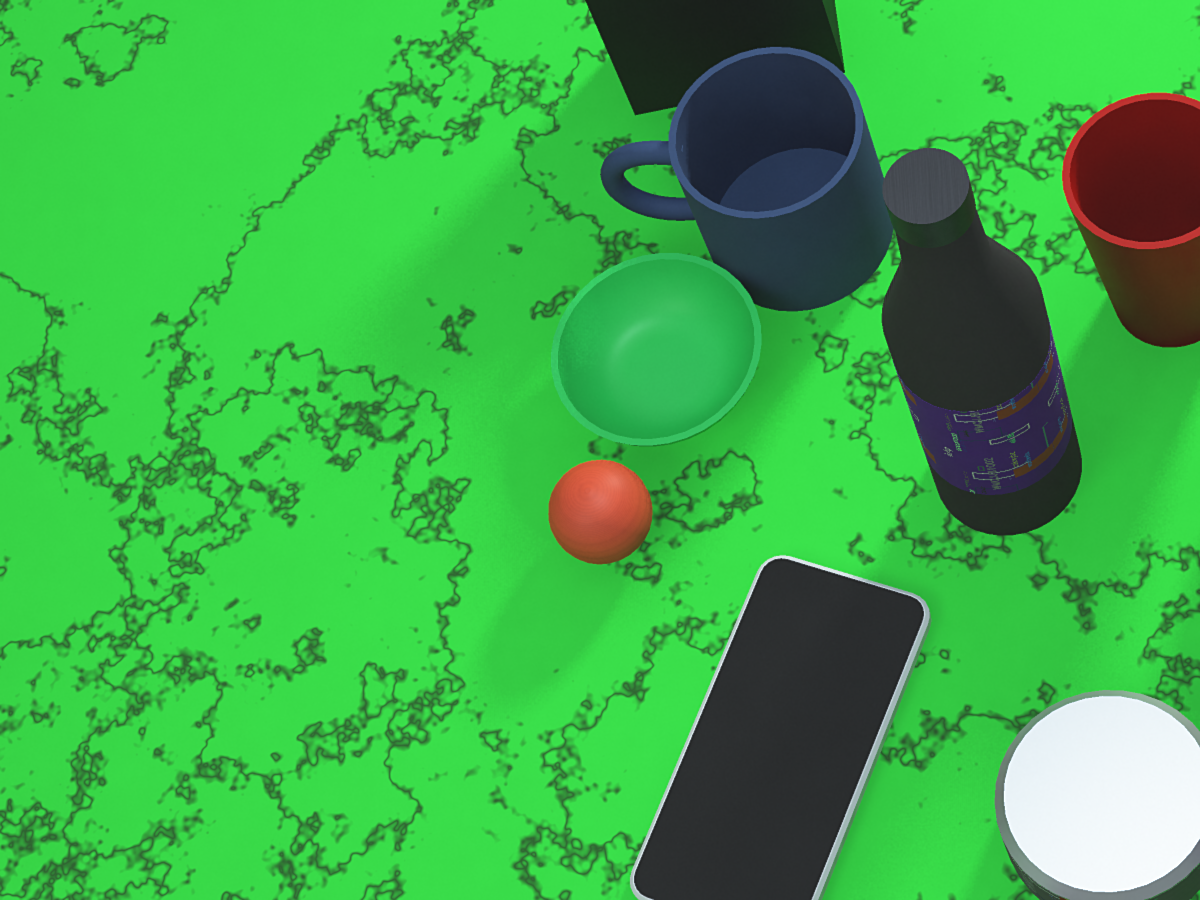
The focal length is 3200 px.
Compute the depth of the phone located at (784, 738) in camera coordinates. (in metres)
Maybe 1.26 m.
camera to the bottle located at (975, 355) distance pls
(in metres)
The camera is 1.16 m from the bottle located at (975, 355).
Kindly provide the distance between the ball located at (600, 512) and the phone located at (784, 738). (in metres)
Approximately 0.12 m.
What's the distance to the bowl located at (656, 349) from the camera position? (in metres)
Estimated at 1.36 m.
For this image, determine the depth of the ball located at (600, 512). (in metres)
The camera is 1.29 m from the ball located at (600, 512).
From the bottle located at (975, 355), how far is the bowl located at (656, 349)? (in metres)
Estimated: 0.23 m.
